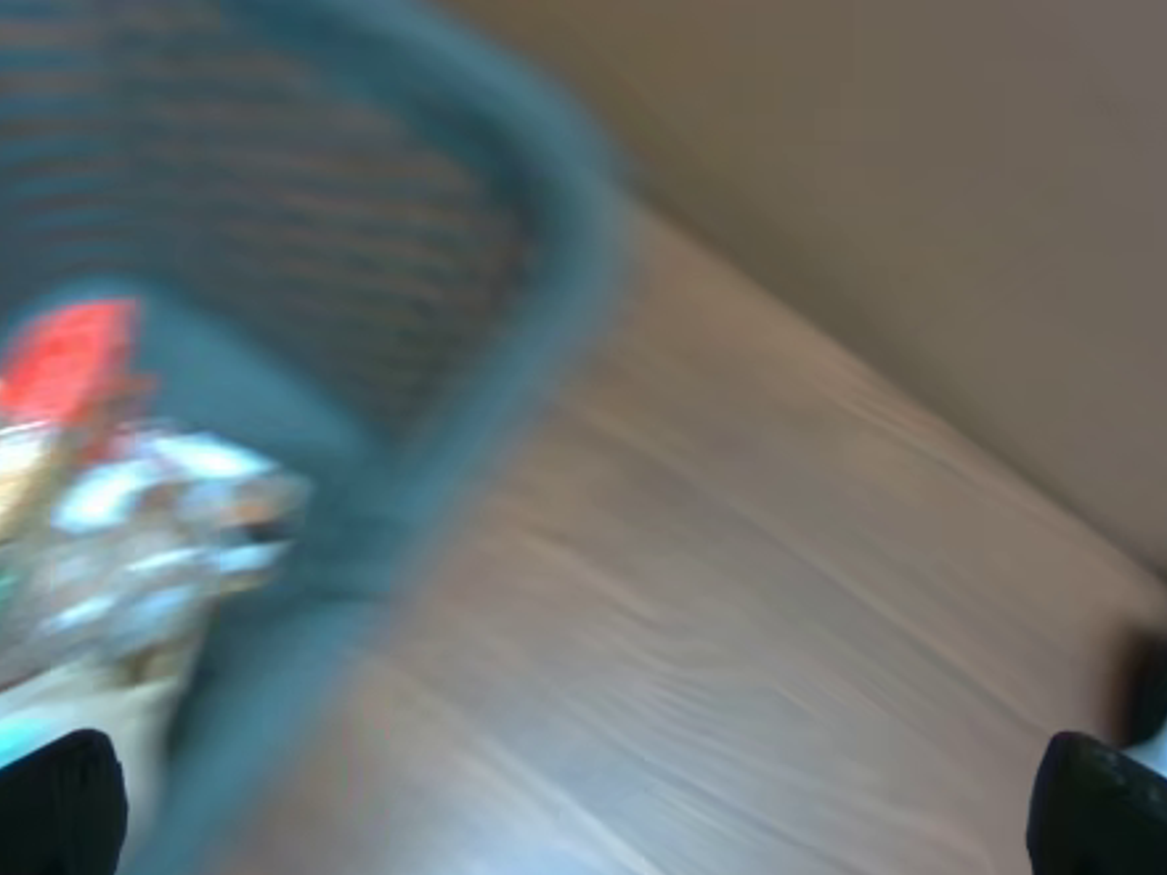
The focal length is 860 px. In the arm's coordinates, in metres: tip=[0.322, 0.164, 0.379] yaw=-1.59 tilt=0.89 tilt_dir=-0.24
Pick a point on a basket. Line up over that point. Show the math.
Basket: pixel (285, 165)
Where the gripper would land: (358, 826)
Error right in the picture ≈ -0.065 m
Error up in the picture ≈ 0.249 m
Picture right, in the arm's axes = (cos(yaw), sin(yaw)) = (cos(-1.59), sin(-1.59)) = (-0.019, -1.000)
Picture up, in the arm's axes = (-sin(yaw), cos(yaw)) = (1.000, -0.019)
Move = error right * picture right + error up * picture up = -0.065 * (-0.019, -1.000) + 0.249 * (1.000, -0.019) = (0.250, 0.060) m
Goal = tip + move = (0.322, 0.164) + (0.250, 0.060) = (0.572, 0.224) m
Length of the move = sqrt(0.250^2 + 0.060^2) = 0.257 m
Lined up before the move (within 0.02 m)? 0.257 >= 0.02, so no
